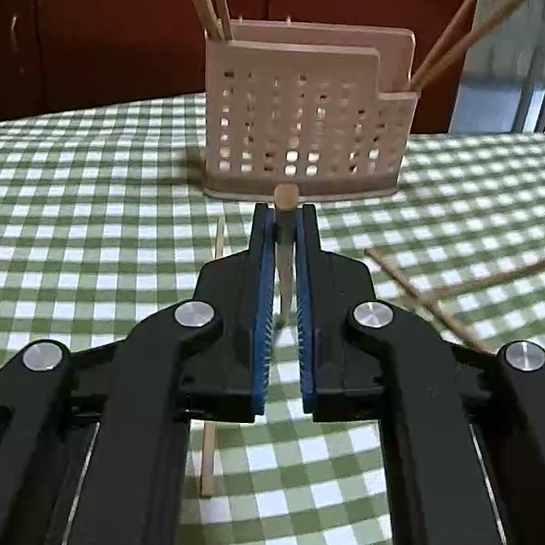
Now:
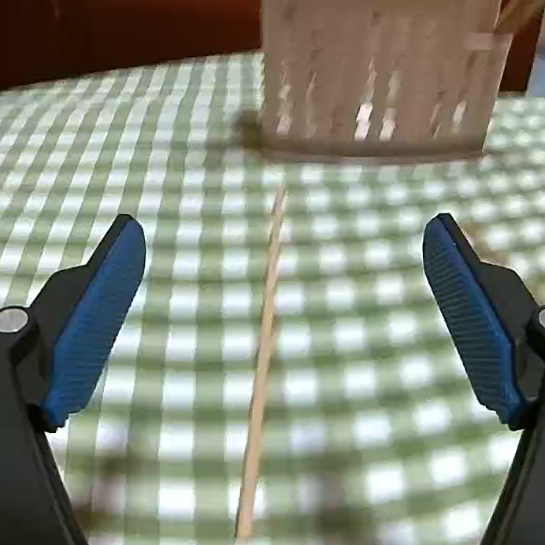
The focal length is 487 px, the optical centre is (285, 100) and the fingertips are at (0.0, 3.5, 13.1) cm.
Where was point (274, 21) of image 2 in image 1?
[215, 78]
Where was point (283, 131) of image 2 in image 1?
[223, 172]
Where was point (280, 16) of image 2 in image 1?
[220, 73]
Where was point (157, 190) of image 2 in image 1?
[117, 221]
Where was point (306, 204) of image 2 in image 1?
[244, 233]
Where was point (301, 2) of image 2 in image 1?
[237, 63]
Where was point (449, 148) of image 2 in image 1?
[365, 185]
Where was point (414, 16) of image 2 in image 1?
[334, 75]
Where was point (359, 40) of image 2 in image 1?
[286, 95]
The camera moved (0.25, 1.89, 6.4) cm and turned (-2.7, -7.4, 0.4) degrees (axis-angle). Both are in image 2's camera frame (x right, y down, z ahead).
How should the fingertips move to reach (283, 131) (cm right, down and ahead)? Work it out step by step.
In image 1: (223, 172)
Lens distortion: too large to triangulate
Estimated depth ~ 35.8 cm
Right of the camera = (x - centre x) * depth / focal length = (283 - 285) * 35.8 / 487 = -0.1 cm
Down from the camera = (y - centre y) * depth / focal length = (131 - 100) * 35.8 / 487 = 2.3 cm
Offset = (right, down, depth) - fingertips = (-0.1, 2.3, 35.8) - (0.0, 3.5, 13.1) = (-0.1, -1.2, 22.7) cm
Is that point where the fingertips would close? no
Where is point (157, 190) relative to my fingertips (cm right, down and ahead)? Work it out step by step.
In image 1: (117, 221)
Lens distortion: too large to triangulate
Estimated depth ~ 33.6 cm
Right of the camera ~ -9.2 cm
Down from the camera ~ 6.4 cm
Offset = (right, down, depth) - fingertips = (-9.2, 6.4, 33.6) - (0.0, 3.5, 13.1) = (-9.2, 2.9, 20.5) cm
Is that point where the fingertips would close? no
